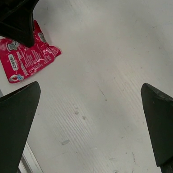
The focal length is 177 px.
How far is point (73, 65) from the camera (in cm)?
31.9
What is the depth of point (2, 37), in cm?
34.1
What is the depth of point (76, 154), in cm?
29.2
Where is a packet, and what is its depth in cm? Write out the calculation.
Location: (25, 58)
Opposite edges: (2, 64), (45, 41)
Span in pixels = √((45 − 2)² + (64 − 41)²) = 49 px
True span ≈ 9.3 cm
Depth = focal length × true span / span in pixels = 177 × 9.3 / 49 = 33.6 cm
